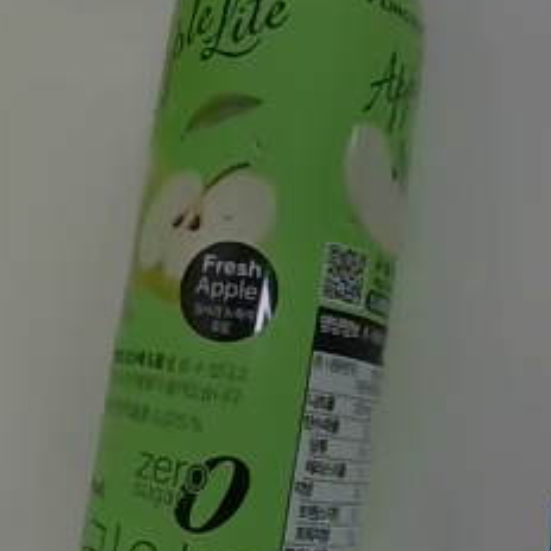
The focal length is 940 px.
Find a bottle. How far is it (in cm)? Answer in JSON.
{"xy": [231, 464], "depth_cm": 19.0}
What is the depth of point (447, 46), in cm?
25.6
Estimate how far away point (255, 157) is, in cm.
20.0
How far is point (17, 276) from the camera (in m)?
0.282
